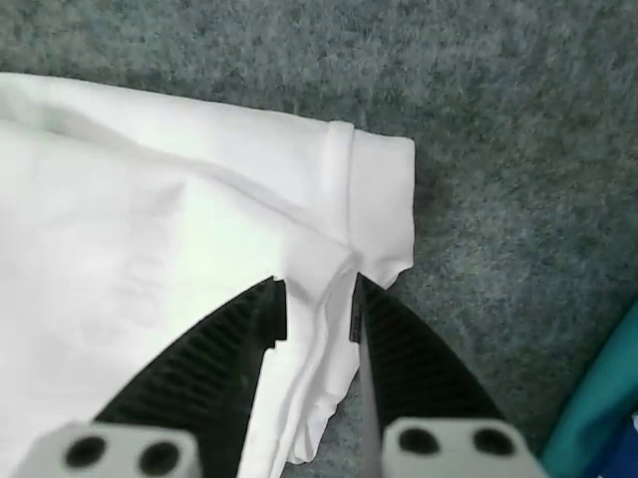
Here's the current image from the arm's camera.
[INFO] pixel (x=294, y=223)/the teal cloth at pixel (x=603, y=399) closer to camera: pixel (x=294, y=223)
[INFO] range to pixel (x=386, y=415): 8.3 cm
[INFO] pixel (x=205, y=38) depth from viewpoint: 14.4 cm
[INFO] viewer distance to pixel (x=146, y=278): 15.7 cm
